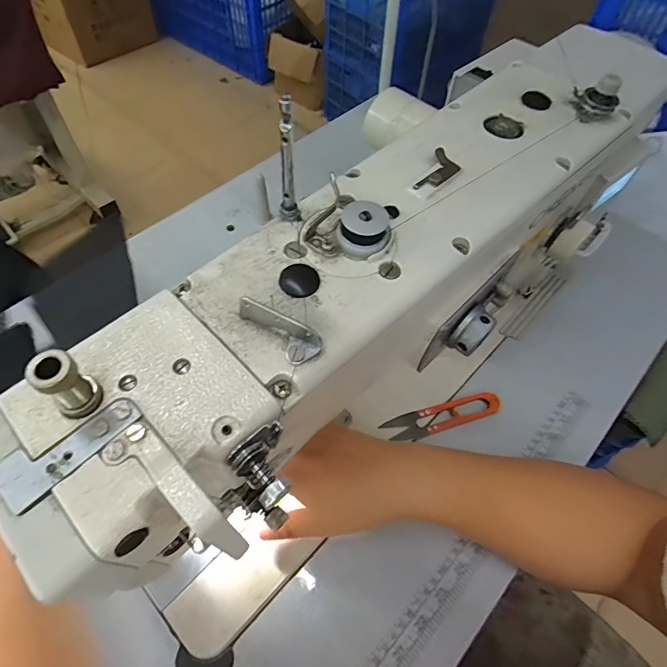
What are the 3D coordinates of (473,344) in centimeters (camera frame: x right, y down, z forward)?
(9.9, 0.7, 31.3)

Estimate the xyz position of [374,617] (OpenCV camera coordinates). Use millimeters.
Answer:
(31, 218, 344)

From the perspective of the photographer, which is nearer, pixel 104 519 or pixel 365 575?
pixel 104 519

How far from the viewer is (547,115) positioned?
0.31m

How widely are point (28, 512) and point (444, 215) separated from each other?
25.0 cm

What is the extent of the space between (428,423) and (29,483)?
336 millimetres

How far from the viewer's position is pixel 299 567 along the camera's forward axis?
35.6 cm

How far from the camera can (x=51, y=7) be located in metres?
1.84

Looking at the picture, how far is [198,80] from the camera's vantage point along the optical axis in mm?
2066

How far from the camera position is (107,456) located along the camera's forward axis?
17.0cm

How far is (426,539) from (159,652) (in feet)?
0.72

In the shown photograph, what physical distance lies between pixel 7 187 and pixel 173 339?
56.35 inches

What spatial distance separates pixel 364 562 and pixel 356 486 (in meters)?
0.08

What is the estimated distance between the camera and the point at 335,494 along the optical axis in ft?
1.10

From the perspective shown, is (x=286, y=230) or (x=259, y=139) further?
(x=259, y=139)

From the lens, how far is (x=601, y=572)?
0.33m

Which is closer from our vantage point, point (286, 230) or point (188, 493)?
point (188, 493)

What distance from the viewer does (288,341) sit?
0.665 feet

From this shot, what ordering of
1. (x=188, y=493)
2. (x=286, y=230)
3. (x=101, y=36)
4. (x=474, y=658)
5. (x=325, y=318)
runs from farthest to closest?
(x=101, y=36), (x=474, y=658), (x=286, y=230), (x=325, y=318), (x=188, y=493)

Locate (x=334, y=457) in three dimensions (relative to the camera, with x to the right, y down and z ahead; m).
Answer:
(0.001, 0.096, 0.342)

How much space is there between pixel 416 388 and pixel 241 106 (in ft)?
6.38

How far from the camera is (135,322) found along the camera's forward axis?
0.20 m

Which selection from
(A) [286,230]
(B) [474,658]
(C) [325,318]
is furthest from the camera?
(B) [474,658]
